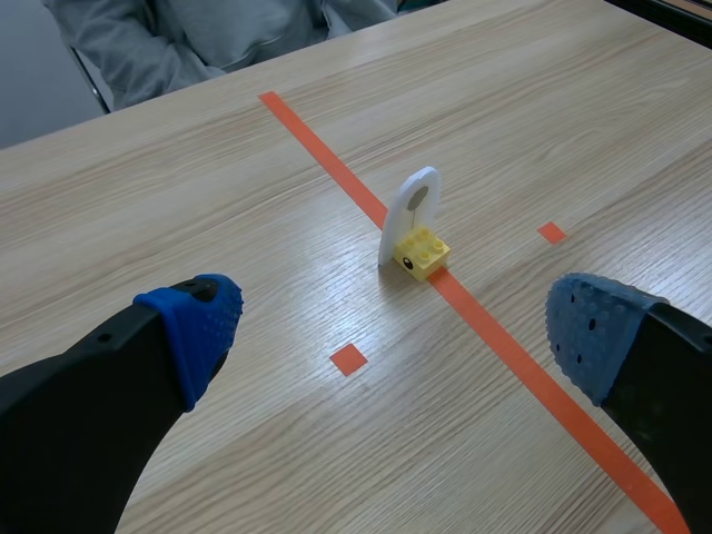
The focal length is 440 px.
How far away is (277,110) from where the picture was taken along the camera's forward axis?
0.481 metres

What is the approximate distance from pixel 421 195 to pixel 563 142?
0.227 m

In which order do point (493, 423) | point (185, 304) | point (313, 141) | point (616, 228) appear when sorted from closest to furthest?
point (185, 304) < point (493, 423) < point (616, 228) < point (313, 141)

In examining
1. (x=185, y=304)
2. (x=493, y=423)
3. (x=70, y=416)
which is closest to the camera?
(x=70, y=416)

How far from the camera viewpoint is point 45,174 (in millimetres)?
425

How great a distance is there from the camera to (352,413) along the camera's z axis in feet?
0.978

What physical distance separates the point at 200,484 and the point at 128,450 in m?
0.225

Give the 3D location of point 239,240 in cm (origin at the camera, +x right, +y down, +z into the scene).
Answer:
(-10.4, -3.1, 38.0)

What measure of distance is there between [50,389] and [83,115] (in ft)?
3.215

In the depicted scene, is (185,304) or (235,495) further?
(235,495)

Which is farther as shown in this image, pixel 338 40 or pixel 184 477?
pixel 338 40

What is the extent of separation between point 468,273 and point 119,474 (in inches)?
12.51

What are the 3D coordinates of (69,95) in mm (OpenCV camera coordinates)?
(-541, -338, 806)

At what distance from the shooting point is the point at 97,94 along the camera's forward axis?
2.525 feet

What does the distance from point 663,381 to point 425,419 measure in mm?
228

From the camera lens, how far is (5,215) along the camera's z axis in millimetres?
396

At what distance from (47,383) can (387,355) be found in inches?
10.66

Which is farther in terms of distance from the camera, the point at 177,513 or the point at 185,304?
the point at 177,513

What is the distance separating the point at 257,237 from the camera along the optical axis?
0.382 meters

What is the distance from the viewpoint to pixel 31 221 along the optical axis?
0.392 metres

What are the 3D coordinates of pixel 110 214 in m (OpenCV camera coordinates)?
(-0.228, -0.057, 0.397)

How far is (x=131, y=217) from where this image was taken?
1.294 ft

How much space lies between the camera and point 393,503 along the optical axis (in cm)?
26.8
